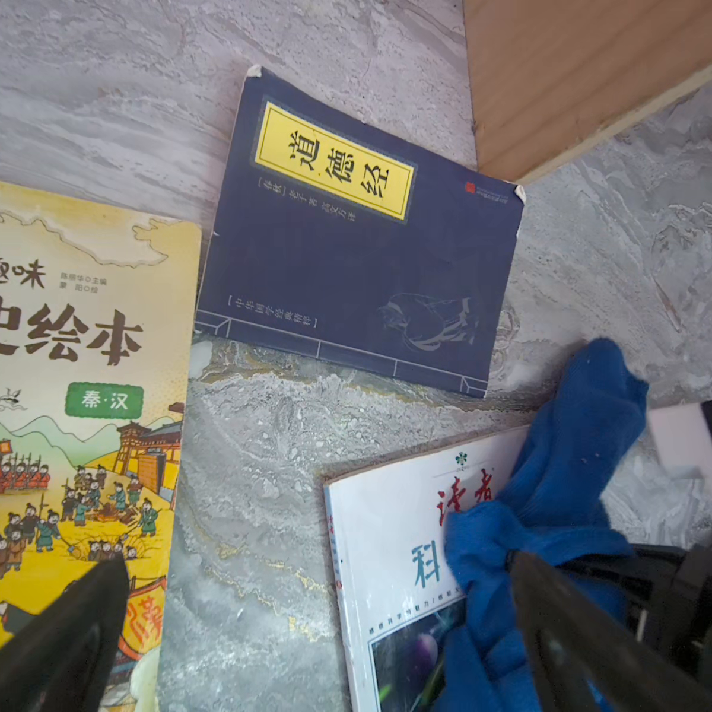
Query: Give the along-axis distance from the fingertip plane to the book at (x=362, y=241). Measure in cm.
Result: 16.8 cm
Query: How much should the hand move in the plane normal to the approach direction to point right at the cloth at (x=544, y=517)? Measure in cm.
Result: right: 13.2 cm; down: 10.1 cm
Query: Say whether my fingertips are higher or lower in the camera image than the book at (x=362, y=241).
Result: lower
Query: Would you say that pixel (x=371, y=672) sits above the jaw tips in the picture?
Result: no
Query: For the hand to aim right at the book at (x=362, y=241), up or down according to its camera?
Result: up
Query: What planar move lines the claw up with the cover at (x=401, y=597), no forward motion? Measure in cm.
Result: right: 4.6 cm; down: 13.2 cm
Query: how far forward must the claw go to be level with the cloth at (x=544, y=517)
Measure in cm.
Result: 10.6 cm
